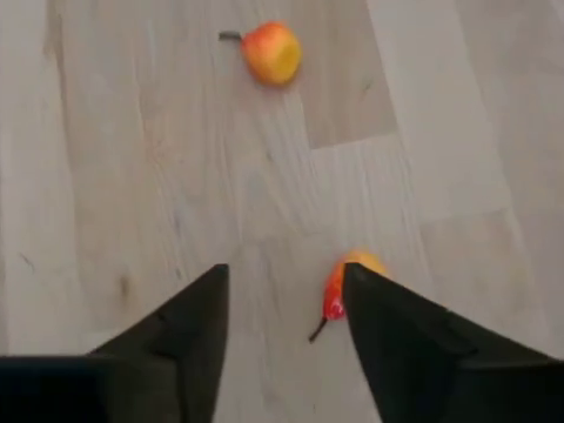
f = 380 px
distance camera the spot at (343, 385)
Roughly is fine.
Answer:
0.19 m or so.
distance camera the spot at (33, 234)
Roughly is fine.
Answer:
0.21 m or so.
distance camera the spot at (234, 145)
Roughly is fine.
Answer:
0.21 m or so.
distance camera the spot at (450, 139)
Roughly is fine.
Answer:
0.21 m or so.
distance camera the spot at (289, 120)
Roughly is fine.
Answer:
0.21 m or so.
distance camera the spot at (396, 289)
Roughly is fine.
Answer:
0.09 m or so.
